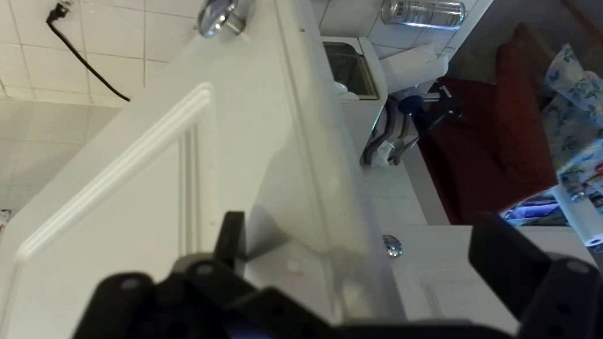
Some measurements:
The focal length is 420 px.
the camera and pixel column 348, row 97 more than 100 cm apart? No.
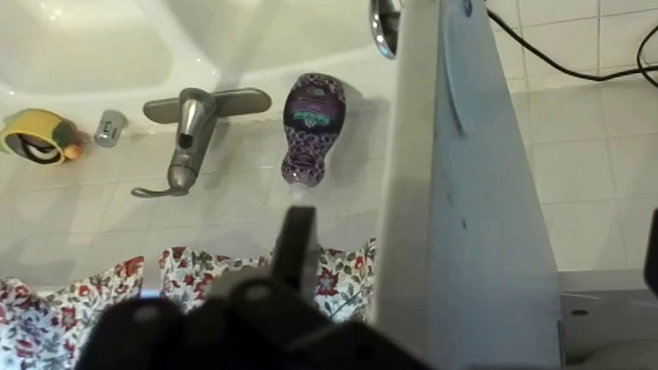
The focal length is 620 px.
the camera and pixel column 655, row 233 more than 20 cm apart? No.
